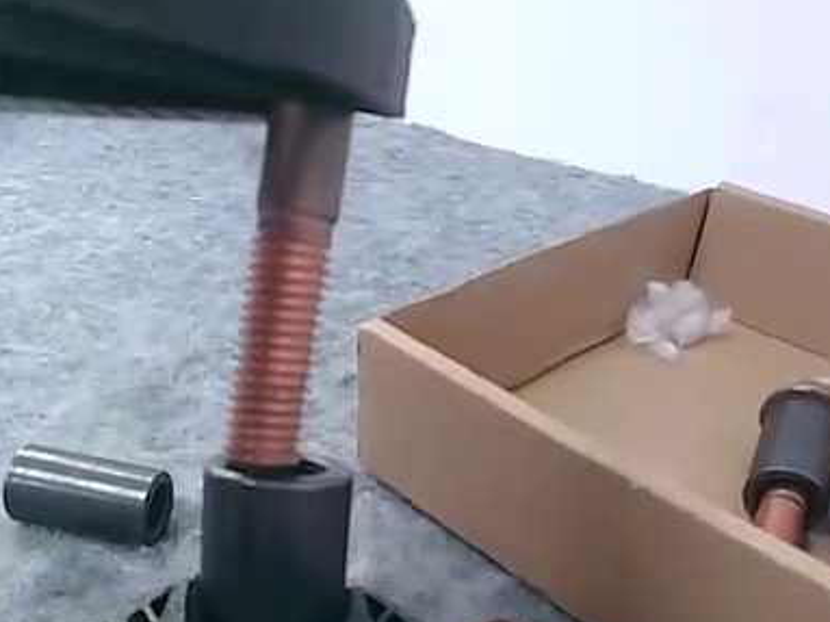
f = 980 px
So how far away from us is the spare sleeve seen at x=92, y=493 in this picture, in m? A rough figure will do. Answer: Roughly 0.21 m from the viewpoint.
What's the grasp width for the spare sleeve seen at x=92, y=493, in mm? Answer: The spare sleeve seen at x=92, y=493: about 16 mm.
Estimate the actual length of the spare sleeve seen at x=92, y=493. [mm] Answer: My estimate is 36 mm.
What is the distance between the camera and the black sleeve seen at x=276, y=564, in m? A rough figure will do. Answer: Estimated at 0.11 m.
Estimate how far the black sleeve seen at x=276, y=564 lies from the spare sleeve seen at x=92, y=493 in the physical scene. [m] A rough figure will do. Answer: 0.10 m or so.
